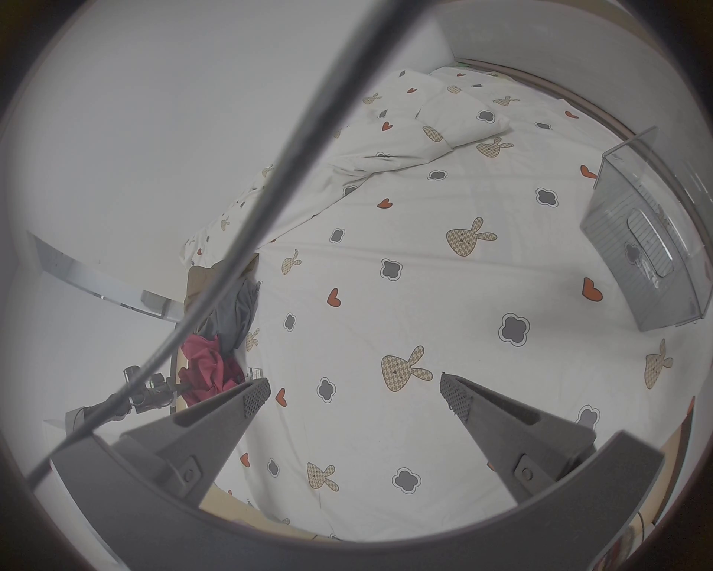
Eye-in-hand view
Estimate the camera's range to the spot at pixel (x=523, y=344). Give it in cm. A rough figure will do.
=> Approx. 21 cm
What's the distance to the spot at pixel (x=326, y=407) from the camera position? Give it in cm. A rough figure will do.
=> Approx. 33 cm
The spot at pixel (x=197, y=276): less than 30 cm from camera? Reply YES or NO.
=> NO
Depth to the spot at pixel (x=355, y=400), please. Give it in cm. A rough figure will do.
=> Approx. 31 cm
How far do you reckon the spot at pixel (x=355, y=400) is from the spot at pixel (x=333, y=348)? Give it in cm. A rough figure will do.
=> Approx. 11 cm
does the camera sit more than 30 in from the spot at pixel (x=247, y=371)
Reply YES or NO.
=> NO
